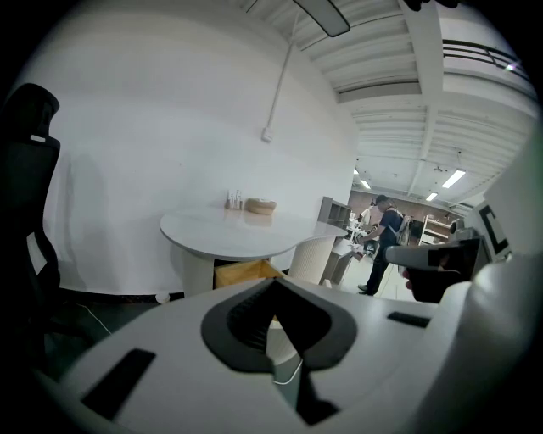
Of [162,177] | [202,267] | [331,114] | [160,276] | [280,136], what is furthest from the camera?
[331,114]

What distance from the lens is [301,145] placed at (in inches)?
41.89

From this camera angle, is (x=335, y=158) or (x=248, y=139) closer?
(x=248, y=139)

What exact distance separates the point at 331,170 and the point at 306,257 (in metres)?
1.157

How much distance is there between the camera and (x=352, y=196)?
4.432m

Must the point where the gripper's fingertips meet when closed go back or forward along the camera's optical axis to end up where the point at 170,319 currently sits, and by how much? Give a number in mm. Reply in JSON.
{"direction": "back", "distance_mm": 65}

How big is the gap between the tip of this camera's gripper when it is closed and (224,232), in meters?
0.318

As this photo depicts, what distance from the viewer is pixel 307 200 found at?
4.305 feet

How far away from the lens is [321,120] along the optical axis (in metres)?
1.144

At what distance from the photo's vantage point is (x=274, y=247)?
14.09 inches

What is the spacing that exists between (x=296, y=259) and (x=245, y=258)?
30.65 inches

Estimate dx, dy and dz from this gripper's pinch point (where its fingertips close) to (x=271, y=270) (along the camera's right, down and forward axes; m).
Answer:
(-0.011, 0.164, 0.385)

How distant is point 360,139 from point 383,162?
3.819 feet

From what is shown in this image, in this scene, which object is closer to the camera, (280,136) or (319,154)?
(280,136)

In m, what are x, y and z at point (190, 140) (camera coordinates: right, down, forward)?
(-0.447, -0.425, 0.571)

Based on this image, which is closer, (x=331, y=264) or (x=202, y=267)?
(x=202, y=267)

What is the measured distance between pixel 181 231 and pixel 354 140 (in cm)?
254.9

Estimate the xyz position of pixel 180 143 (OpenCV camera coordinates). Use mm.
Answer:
(-491, -397, 545)

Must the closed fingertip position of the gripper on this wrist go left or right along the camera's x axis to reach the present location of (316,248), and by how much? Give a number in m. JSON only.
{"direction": "right", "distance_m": 0.310}

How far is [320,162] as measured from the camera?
4.234ft

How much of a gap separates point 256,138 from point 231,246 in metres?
0.794

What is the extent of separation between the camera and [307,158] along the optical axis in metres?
1.157

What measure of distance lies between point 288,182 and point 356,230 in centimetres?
319.5

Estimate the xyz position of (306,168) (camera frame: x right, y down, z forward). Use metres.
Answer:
(0.340, -0.481, 1.180)

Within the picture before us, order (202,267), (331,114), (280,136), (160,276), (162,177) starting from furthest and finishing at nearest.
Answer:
1. (331,114)
2. (280,136)
3. (160,276)
4. (162,177)
5. (202,267)

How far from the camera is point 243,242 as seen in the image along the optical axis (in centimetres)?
34.4

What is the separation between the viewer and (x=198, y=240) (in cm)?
29.1
